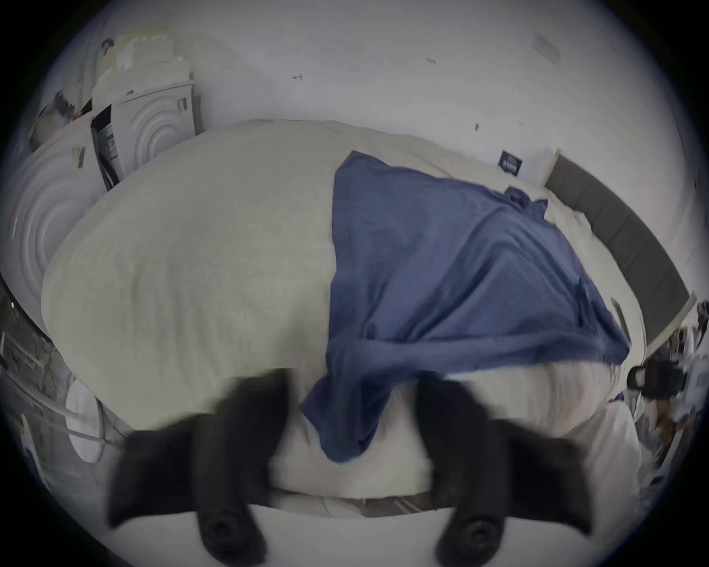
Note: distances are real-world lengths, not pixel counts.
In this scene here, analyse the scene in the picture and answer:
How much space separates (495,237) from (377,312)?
25.8cm

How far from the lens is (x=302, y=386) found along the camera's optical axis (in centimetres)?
13.4

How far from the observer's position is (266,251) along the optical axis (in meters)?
0.209

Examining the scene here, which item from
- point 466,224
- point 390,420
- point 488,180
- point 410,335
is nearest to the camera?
point 390,420

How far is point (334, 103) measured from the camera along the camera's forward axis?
0.799 m

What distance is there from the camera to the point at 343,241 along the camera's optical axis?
22.7 centimetres

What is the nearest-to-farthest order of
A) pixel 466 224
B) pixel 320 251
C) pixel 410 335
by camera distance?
1. pixel 410 335
2. pixel 320 251
3. pixel 466 224

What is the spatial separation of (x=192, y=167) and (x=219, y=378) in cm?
51.4

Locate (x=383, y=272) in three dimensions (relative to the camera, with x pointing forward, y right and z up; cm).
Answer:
(20.1, 2.8, 1.1)

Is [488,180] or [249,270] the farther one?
[488,180]

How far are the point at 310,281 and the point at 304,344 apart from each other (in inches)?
2.44

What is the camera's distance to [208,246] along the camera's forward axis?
0.663 ft

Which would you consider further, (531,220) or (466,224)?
(531,220)

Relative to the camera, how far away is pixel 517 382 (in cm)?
15.1

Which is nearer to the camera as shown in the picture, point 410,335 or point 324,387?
point 324,387

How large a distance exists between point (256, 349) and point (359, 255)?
5.14 inches

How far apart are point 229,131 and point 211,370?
93.1cm

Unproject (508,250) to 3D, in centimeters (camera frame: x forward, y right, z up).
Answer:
(26.8, 24.0, 5.4)

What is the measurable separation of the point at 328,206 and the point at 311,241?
80mm

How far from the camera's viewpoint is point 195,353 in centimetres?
13.0

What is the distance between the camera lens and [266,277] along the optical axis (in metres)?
0.188

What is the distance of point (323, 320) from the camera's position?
17.0 cm

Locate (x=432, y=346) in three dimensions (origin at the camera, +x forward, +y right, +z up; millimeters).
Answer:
(143, 57, -46)
